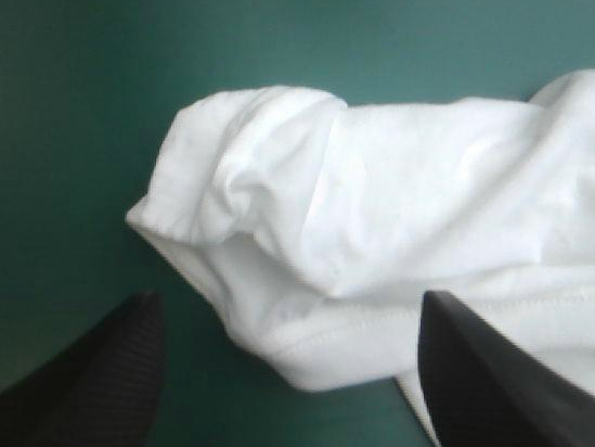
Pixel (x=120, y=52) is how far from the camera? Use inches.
8.4 in
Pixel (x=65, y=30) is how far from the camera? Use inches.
8.4 in
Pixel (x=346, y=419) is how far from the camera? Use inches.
8.0 in
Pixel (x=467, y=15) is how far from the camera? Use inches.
8.7 in
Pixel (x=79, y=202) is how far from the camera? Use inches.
8.2 in
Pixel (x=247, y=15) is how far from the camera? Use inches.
8.5 in
